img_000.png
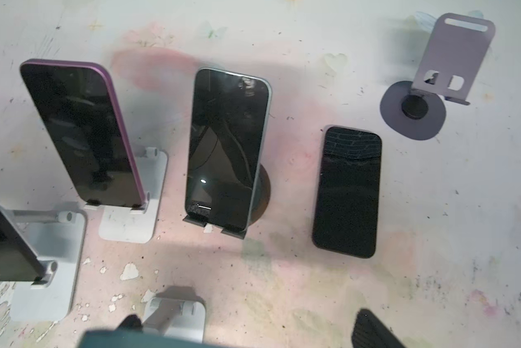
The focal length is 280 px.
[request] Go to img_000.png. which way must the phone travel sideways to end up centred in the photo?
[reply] left
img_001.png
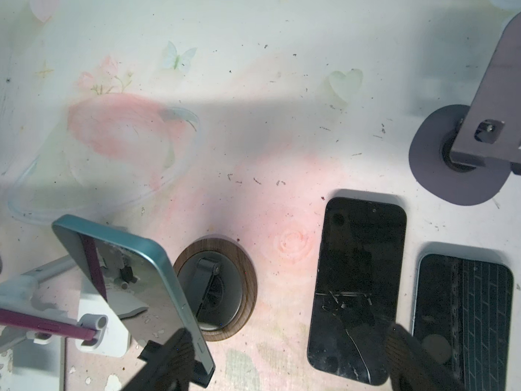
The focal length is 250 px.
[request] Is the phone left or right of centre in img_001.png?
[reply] right
